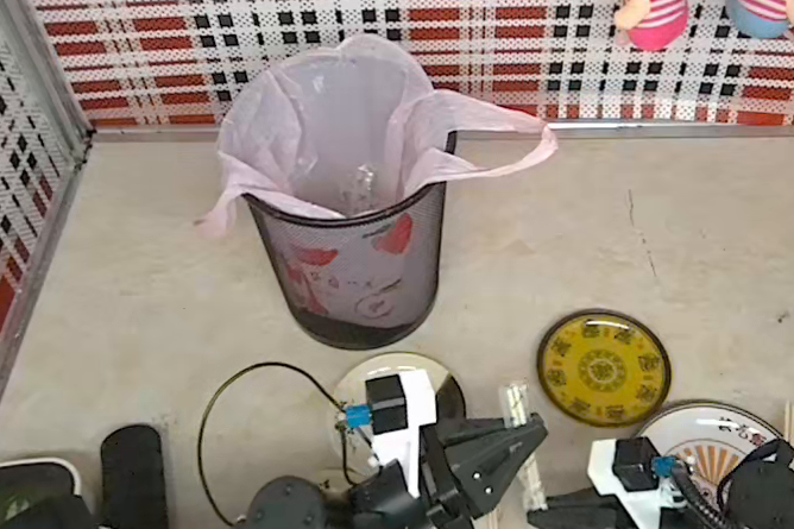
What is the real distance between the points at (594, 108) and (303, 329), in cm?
55.0
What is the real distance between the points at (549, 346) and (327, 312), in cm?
26.0
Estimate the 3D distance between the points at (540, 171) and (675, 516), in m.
0.320
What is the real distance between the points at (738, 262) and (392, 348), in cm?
44.4
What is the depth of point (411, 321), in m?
1.020
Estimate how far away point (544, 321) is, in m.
1.035
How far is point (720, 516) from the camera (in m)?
0.532
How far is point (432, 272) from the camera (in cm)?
105.3
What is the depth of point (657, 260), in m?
1.092
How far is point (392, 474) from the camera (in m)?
0.667
